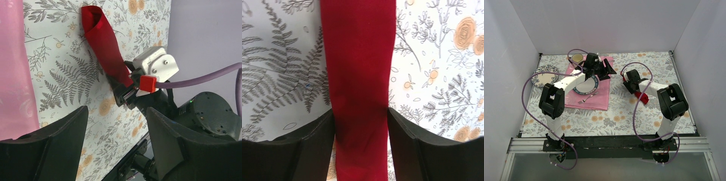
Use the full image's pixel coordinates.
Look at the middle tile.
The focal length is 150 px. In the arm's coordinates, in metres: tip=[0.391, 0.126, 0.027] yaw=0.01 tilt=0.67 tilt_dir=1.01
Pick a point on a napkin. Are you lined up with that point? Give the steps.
Napkin: at (359, 72)
Going straight down, the gripper lands at: (361, 111)
Error right in the picture ≈ -0.004 m
Error up in the picture ≈ 0.041 m
Picture right, in the arm's axes = (cos(yaw), sin(yaw)) = (cos(0.01), sin(0.01)) = (1.000, 0.010)
Picture up, in the arm's axes = (-sin(yaw), cos(yaw)) = (-0.010, 1.000)
Move = error right × picture right + error up × picture up = -0.004 × (1.000, 0.010) + 0.041 × (-0.010, 1.000) = (-0.004, 0.041) m
New position = tip + move = (0.391, 0.126) + (-0.004, 0.041) = (0.387, 0.167) m
Distance to move = √((-0.004)² + 0.041²) = 0.041 m
Lined up (within 0.02 m)? 0.041 ≥ 0.02, so no
